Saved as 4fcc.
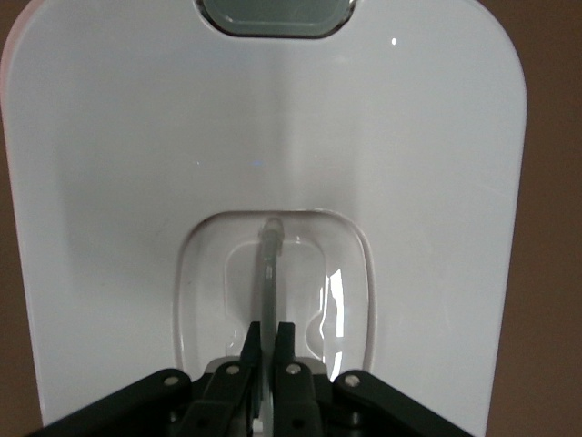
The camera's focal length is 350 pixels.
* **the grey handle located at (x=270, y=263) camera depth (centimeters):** 15.4
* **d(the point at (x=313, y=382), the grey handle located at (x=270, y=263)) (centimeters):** 5.6
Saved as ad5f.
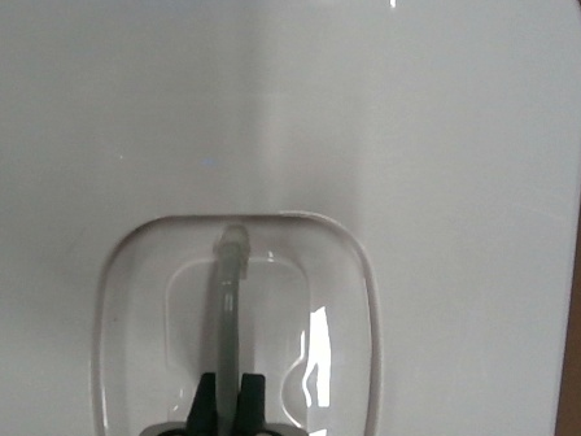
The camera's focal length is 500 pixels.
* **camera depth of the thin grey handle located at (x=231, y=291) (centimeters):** 16.5
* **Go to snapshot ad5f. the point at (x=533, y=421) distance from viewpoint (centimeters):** 18.9
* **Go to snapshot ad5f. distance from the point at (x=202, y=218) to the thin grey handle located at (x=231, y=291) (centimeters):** 2.6
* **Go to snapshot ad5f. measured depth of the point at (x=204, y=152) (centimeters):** 16.1
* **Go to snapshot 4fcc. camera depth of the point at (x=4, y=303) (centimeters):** 17.0
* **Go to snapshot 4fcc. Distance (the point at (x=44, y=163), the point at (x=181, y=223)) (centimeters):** 6.2
